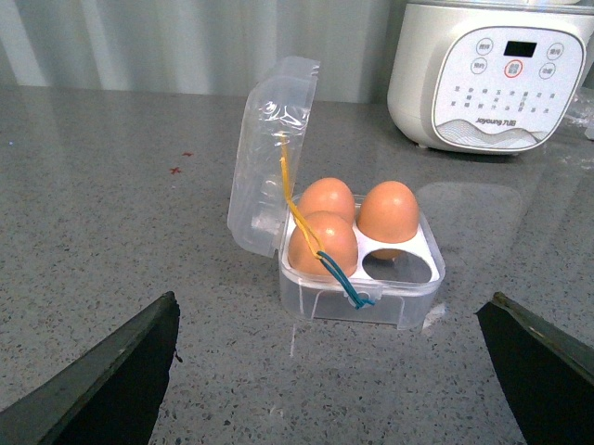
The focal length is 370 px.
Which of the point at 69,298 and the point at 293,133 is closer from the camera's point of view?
the point at 293,133

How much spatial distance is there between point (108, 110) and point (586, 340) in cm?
64.9

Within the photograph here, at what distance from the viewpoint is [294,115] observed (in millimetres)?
163

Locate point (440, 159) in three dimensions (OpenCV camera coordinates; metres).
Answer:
(0.183, -0.087, 0.470)

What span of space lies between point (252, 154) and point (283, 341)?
10.9 centimetres

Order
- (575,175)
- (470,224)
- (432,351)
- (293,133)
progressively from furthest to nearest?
1. (575,175)
2. (470,224)
3. (432,351)
4. (293,133)

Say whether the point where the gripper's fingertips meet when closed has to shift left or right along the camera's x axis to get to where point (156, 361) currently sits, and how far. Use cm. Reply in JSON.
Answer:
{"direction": "left", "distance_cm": 4.2}

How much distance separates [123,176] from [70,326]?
0.687 ft

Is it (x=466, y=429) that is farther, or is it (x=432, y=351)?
(x=432, y=351)

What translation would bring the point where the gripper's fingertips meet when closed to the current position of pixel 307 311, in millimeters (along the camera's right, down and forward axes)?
(-2, 29, 123)

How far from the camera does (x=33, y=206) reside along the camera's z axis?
0.327m

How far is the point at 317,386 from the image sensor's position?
191 mm

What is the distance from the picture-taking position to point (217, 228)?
0.309 m

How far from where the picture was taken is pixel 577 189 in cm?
41.6

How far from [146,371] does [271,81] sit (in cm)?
13.1

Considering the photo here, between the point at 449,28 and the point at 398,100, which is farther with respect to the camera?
the point at 398,100

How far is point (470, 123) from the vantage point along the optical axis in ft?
1.415

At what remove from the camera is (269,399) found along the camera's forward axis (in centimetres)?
18.4

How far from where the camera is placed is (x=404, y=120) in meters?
0.490

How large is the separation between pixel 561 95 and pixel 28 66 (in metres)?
0.840

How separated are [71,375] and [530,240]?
1.159 feet

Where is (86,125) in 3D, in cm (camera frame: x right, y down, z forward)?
(-29.5, -14.4, 51.6)

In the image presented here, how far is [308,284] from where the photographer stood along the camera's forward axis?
20.8 cm

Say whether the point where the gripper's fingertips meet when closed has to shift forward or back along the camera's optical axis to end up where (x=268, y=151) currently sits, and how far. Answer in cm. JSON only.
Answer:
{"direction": "forward", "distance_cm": 6.9}

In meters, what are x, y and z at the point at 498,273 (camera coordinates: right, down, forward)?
(0.154, 0.034, 0.279)

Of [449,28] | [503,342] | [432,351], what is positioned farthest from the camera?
[449,28]

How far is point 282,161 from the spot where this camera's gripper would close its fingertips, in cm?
8.6
